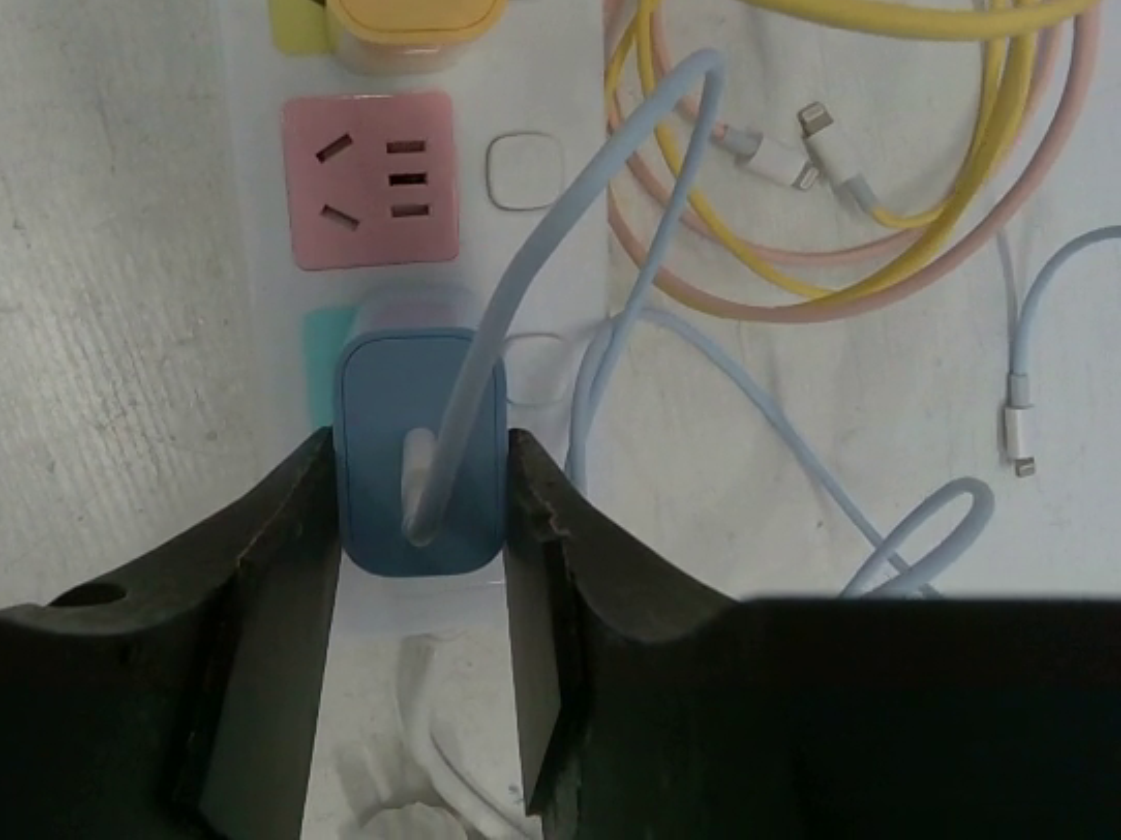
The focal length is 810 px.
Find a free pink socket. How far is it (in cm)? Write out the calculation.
Location: (369, 158)
Endpoints: (365, 95), (377, 265)
Span in pixels = sqrt((377 - 365)^2 + (265 - 95)^2) = 170 px
Actual span ≈ 3.2 cm
Depth = focal length * actual span / span in pixels = 810 * 3.2 / 170 = 15.2 cm
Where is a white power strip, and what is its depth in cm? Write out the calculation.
Location: (530, 79)
Endpoints: (233, 157), (603, 115)
Span in pixels = sqrt((603 - 233)^2 + (157 - 115)^2) = 372 px
Actual span ≈ 7.6 cm
Depth = focal length * actual span / span in pixels = 810 * 7.6 / 372 = 16.5 cm
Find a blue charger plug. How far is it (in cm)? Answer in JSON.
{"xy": [410, 338], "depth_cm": 12.4}
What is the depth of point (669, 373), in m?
0.211
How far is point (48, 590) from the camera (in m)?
0.198
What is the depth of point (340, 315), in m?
0.163
